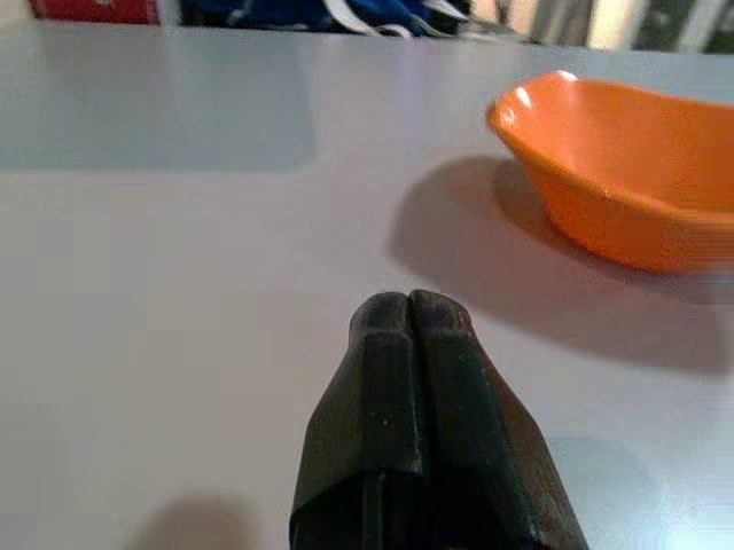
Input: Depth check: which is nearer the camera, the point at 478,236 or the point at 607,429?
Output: point at 607,429
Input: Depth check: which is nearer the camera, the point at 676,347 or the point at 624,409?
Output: point at 624,409
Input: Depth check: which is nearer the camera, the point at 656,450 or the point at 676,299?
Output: point at 656,450
